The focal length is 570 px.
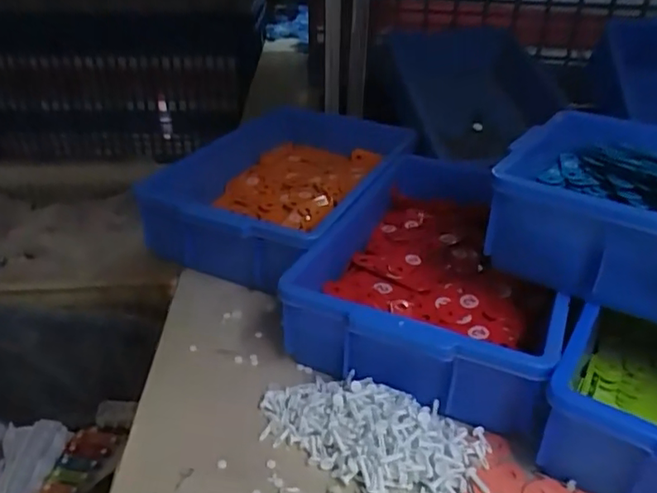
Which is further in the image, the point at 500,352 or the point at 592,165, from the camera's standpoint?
the point at 592,165

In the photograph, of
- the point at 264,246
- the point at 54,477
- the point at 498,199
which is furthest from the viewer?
the point at 54,477

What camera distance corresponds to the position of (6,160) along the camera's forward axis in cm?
162.9

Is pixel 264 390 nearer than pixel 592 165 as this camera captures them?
Yes

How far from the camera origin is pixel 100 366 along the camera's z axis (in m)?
1.068

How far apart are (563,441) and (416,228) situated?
0.323m

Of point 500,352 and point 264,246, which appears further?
point 264,246

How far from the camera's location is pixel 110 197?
1.469 m

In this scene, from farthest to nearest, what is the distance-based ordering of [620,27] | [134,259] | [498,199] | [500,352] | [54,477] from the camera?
[134,259]
[54,477]
[620,27]
[498,199]
[500,352]

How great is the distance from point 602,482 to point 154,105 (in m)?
1.318

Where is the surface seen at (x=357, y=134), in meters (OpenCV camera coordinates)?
(0.041, -0.160, 0.813)

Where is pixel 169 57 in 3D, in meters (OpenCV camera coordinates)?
(-0.367, -0.435, 1.309)

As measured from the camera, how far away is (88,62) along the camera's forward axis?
52.80 inches

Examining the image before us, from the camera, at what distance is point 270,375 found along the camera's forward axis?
1.762 feet

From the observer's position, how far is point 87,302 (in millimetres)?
1144

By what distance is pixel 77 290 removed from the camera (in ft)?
3.836

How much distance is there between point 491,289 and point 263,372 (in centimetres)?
24.7

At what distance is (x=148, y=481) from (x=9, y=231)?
3.965ft

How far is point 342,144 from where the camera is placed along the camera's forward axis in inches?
33.14

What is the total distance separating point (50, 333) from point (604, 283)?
959 millimetres

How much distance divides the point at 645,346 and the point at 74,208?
131.8cm

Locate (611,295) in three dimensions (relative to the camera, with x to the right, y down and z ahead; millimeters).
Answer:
(237, 41, 476)

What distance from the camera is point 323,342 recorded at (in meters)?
0.511
